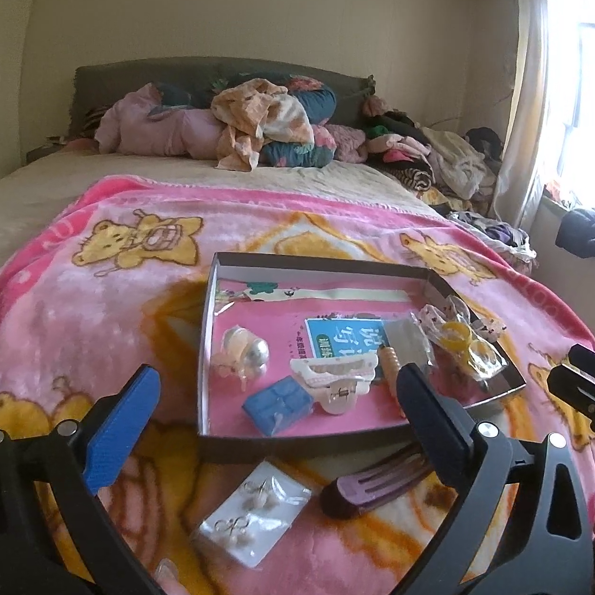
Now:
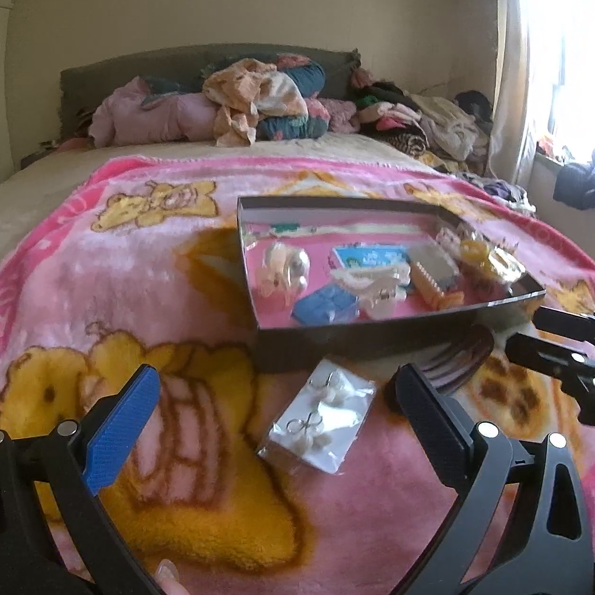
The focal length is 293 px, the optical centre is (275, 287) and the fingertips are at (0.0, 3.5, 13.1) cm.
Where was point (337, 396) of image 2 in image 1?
[269, 501]
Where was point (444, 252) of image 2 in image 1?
[423, 334]
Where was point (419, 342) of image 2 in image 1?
[372, 443]
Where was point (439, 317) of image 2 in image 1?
[392, 428]
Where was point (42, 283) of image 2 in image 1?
[18, 323]
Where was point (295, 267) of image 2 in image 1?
[252, 358]
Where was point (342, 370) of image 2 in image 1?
[279, 476]
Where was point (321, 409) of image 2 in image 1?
[248, 515]
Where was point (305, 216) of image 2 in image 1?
[285, 276]
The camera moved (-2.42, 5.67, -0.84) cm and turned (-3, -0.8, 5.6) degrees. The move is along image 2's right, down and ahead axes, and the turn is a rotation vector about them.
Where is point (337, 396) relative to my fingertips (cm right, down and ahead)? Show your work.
Same point in image 1: (269, 501)
Lens distortion: too large to triangulate
Estimated depth ≈ 15.2 cm
Right of the camera ≈ 3.4 cm
Down from the camera ≈ 6.0 cm
Offset = (right, down, depth) − fingertips = (3.4, 6.0, 15.2) − (0.0, 3.5, 13.1) = (3.4, 2.5, 2.1) cm
If I closed now, would that point be between the fingertips? no
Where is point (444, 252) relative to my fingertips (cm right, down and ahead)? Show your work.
Same point in image 1: (423, 334)
Lens distortion: too large to triangulate
Estimated depth ≈ 28.0 cm
Right of the camera ≈ 18.4 cm
Down from the camera ≈ -3.8 cm
Offset = (right, down, depth) − fingertips = (18.4, -3.8, 28.0) − (0.0, 3.5, 13.1) = (18.4, -7.3, 14.9) cm
If I closed now, would that point be between the fingertips? no
